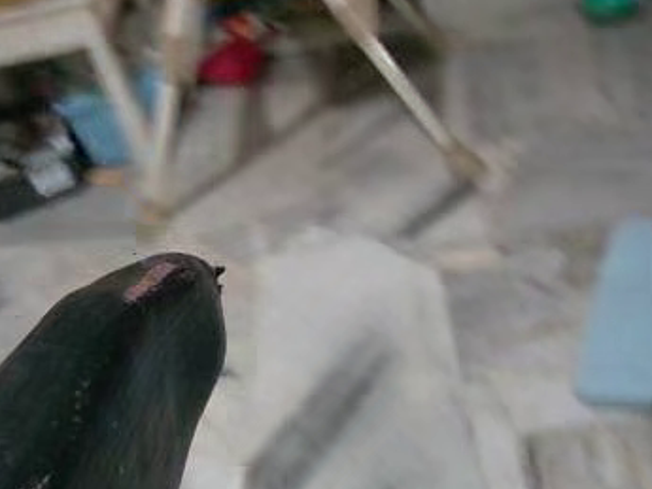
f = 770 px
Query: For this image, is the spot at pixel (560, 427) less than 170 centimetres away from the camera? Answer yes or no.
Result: Yes.
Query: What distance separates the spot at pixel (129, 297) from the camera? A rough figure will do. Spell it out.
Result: Eight centimetres.
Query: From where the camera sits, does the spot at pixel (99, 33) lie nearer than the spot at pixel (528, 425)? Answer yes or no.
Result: No.
